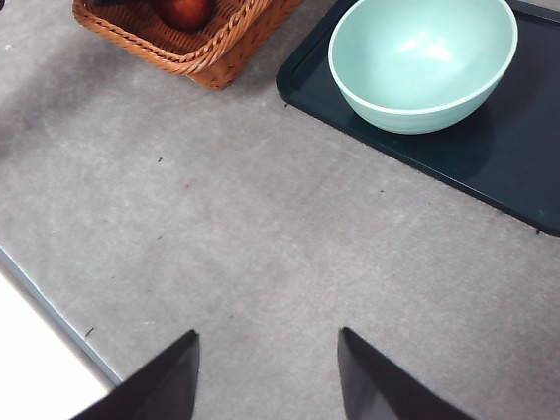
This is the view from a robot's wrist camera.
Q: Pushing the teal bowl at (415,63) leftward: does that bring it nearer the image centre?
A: Yes.
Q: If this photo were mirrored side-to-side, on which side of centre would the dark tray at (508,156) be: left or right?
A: Left.
